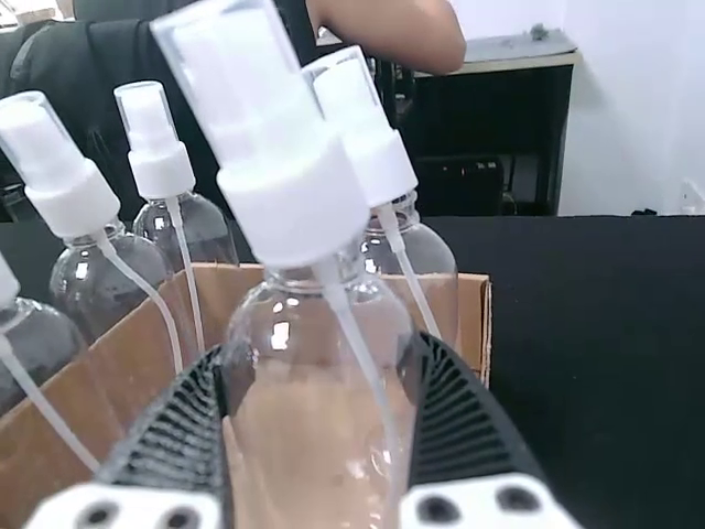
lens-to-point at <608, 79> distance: 1.52 m
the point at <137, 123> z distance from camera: 0.17 m
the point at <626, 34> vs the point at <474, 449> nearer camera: the point at <474, 449>
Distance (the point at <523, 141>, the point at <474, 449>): 1.69 m
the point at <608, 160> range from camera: 1.62 m
